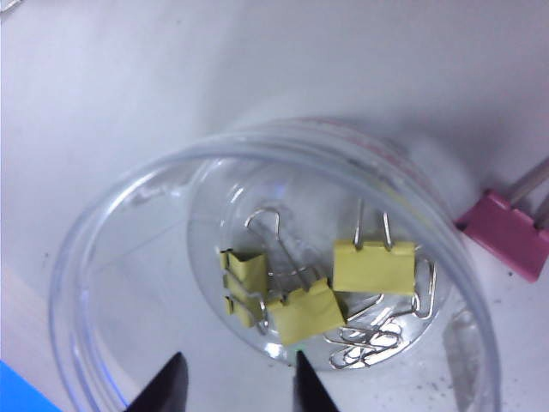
1. Were the wrist camera rolled upside down about its lens axis, would the yellow clip near (x=311, y=312) show up to the right or left of the pink binder clip near (x=515, y=236)?
right
2. If the aim is to nudge the pink binder clip near (x=515, y=236) so it ends up further from the yellow clip near (x=311, y=312), should the gripper contact the pink binder clip near (x=515, y=236) on its left or right side from the camera's perspective?
left
